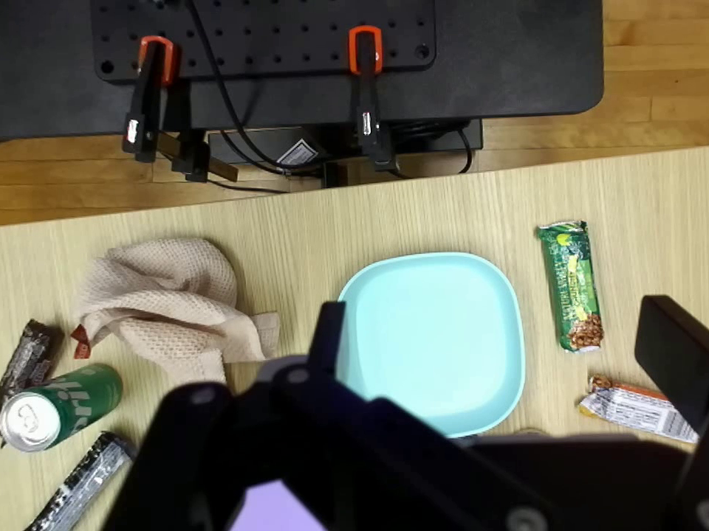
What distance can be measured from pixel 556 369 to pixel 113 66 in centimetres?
51.8

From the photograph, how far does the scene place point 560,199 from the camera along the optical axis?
1.763 feet

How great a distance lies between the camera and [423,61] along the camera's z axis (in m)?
0.487

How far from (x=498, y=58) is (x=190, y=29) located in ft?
0.925

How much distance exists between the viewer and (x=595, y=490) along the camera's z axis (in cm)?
8.1

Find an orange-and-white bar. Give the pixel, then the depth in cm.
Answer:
[642,411], 51.8 cm

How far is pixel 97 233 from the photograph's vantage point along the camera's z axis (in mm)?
585

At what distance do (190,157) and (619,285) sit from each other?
1.502ft

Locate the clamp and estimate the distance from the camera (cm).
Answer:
(367,95), 47.2 cm

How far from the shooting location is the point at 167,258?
552 mm

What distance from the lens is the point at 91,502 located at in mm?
587

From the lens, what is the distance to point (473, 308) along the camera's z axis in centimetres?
55.1

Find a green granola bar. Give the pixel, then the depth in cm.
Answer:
(572, 287), 51.8 cm

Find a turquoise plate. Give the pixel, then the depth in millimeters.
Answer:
[435,338], 557 millimeters

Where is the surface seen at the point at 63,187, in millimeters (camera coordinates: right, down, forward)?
(-703, -189, 1359)

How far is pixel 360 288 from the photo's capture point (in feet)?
1.825

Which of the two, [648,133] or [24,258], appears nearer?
[24,258]

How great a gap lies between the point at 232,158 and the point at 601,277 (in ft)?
2.981

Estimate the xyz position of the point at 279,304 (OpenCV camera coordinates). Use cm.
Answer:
(-7.8, 4.1, 57.2)

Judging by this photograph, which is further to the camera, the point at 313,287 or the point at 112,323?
the point at 313,287

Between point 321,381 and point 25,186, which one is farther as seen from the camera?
point 25,186
